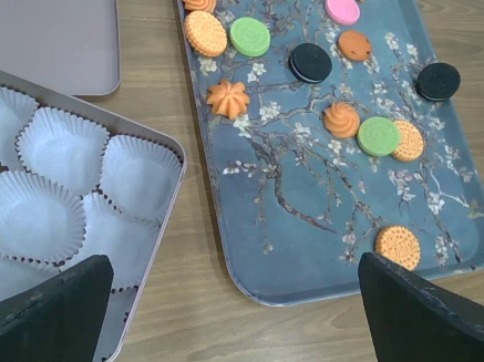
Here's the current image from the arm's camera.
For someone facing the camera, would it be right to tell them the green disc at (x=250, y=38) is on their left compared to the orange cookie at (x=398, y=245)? No.
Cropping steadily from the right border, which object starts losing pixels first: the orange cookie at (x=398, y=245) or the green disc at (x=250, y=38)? The orange cookie.
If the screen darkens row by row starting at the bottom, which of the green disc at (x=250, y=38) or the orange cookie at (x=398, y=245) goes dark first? The orange cookie.
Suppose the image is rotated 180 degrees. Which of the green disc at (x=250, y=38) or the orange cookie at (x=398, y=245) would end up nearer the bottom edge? The green disc.
